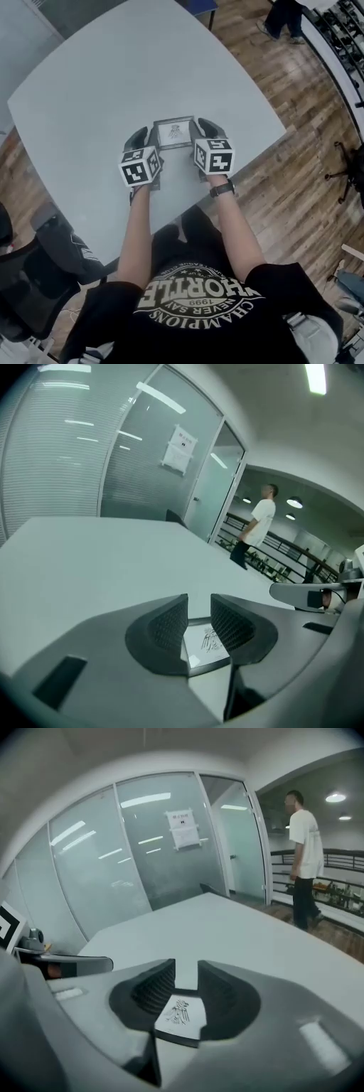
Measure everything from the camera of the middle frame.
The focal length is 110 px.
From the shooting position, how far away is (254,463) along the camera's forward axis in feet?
5.391

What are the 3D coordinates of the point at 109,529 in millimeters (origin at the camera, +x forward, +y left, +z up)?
(500, 362, 78)

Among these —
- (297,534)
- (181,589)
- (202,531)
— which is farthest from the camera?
(297,534)

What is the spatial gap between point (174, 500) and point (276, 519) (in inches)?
274.94

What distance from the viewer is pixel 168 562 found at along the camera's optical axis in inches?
16.77

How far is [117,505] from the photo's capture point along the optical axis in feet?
3.445

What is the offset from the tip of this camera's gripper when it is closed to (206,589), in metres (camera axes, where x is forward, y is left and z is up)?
(0.235, -0.054, -0.097)

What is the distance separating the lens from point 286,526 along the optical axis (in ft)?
15.138

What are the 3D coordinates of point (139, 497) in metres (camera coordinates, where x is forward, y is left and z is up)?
(1.147, 0.490, 0.545)

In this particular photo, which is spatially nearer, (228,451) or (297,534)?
(228,451)

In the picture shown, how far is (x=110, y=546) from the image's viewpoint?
397mm

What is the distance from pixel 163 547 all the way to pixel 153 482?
3.256 ft

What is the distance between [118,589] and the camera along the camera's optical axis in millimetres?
259

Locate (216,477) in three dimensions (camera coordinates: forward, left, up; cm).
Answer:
(203.9, -71.4, 152.1)

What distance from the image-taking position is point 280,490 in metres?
3.557

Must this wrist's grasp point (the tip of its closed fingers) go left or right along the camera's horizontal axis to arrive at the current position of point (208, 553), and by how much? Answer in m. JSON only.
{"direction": "right", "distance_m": 0.120}

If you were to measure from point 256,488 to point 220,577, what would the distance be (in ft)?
22.079

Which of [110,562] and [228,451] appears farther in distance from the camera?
[228,451]

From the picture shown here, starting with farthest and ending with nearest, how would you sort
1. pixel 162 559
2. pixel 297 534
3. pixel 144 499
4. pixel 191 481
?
pixel 297 534 > pixel 191 481 > pixel 144 499 > pixel 162 559

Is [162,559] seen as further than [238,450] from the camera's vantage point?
No

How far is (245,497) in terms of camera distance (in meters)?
5.404

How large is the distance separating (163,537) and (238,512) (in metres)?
7.568

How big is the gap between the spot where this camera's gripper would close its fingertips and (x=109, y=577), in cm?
29.4

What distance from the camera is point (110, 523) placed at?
0.560 meters

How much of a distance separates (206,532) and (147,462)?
1964 millimetres

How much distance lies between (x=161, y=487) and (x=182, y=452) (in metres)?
0.516

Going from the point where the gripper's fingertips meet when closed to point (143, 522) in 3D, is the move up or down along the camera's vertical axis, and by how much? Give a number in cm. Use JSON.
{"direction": "up", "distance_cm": 20.4}
